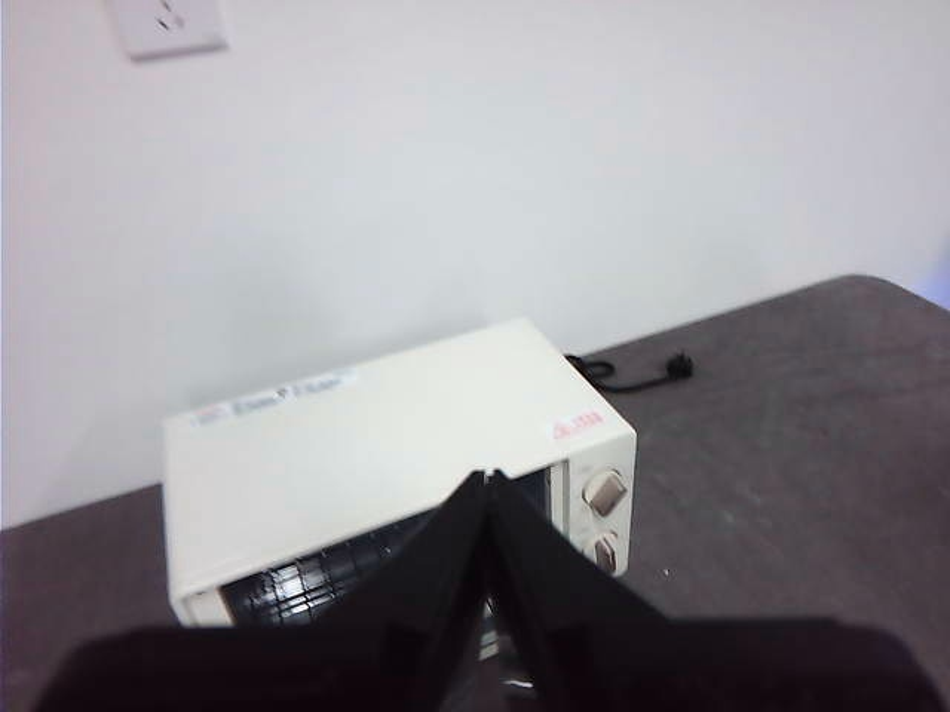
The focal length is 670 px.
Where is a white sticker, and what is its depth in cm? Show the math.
Position in the image: (275, 402)
Opposite edges: (191, 420), (355, 374)
Apparent span = sqrt((355 - 191)**2 + (420 - 374)**2) = 170 px
Physical span ~ 14.8 cm
Depth = focal length * physical span / apparent span = 670 * 14.8 / 170 = 58.3 cm
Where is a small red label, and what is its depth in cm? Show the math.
Position in the image: (575, 430)
Opposite edges: (550, 433), (601, 416)
Apparent span = sqrt((601 - 550)**2 + (433 - 416)**2) = 54 px
Physical span ~ 4.6 cm
Depth = focal length * physical span / apparent span = 670 * 4.6 / 54 = 57.1 cm
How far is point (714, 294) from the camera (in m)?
1.055
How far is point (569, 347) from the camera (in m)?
1.000
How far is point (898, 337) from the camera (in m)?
0.986
